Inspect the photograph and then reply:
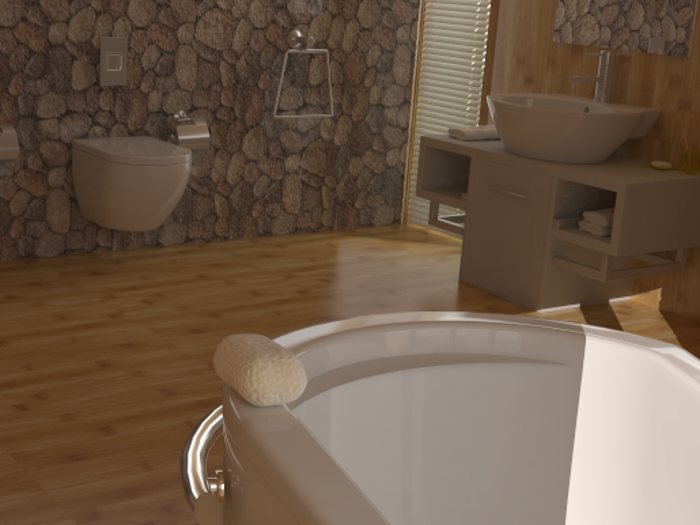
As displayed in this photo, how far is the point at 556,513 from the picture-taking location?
7.14 feet

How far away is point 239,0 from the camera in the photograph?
5.32 m

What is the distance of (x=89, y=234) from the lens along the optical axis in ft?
16.9

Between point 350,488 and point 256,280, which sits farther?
point 256,280

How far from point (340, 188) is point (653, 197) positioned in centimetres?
180

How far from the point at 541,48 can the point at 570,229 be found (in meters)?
1.04

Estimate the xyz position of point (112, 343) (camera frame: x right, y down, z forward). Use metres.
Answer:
(-0.81, 0.28, 4.04)

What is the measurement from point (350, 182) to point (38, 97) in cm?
168

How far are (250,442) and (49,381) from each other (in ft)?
7.17

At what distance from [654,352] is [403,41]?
403 cm

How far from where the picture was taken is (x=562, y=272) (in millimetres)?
4806

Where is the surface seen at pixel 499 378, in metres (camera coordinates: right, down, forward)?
(0.26, 0.21, 2.17)

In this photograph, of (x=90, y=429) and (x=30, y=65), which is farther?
(x=30, y=65)

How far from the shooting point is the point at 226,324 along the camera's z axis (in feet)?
14.3

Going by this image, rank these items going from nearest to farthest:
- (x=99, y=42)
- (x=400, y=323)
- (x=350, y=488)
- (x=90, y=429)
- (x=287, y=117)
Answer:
(x=350, y=488) < (x=400, y=323) < (x=90, y=429) < (x=99, y=42) < (x=287, y=117)

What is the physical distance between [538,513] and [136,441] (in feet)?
4.61

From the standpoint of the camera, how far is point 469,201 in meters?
5.06

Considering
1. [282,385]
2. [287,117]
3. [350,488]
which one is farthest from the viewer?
[287,117]

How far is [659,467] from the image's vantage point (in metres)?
2.06

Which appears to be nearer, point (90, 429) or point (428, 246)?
point (90, 429)

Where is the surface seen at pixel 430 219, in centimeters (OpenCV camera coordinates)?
(34, -18, 532)

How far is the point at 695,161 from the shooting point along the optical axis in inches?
183

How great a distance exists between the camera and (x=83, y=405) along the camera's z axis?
3.47 meters
